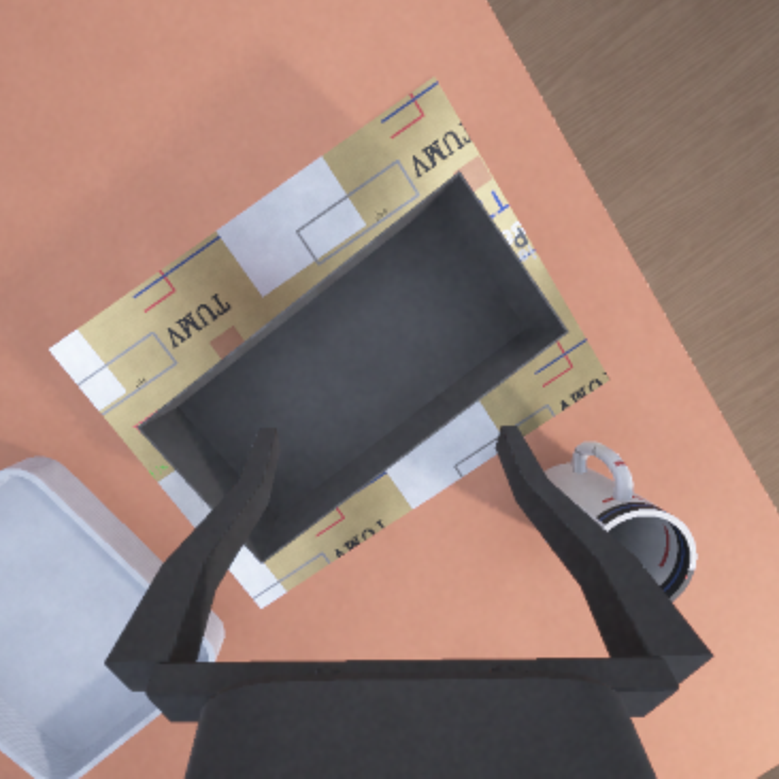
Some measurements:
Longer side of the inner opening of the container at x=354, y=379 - 9.7 inches
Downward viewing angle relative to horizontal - 77 deg
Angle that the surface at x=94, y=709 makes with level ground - 0 deg
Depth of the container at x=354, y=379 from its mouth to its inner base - 2.2 inches
